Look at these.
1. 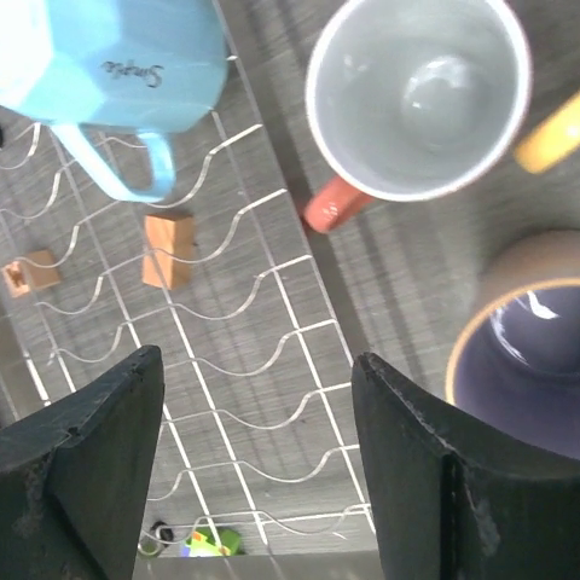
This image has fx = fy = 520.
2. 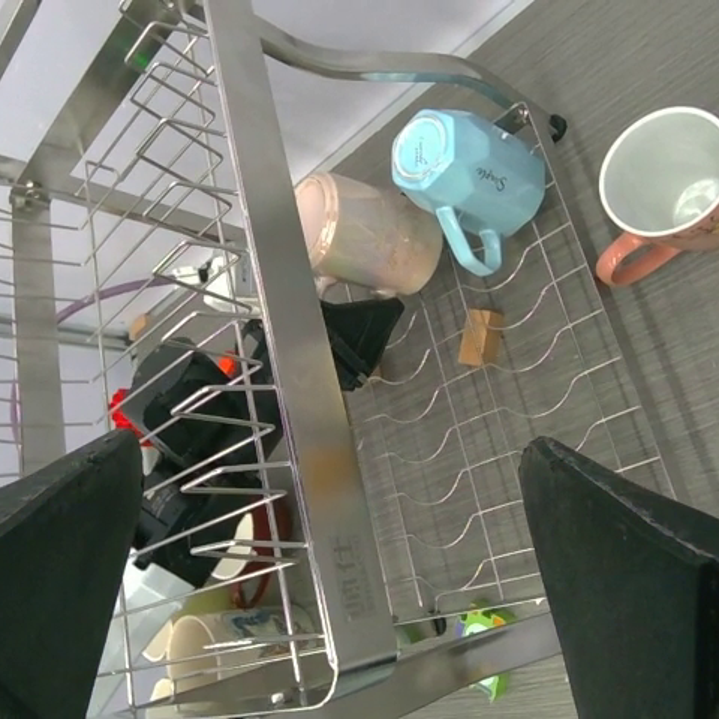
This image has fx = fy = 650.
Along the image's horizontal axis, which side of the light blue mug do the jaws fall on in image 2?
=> left
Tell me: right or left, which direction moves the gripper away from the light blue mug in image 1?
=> right
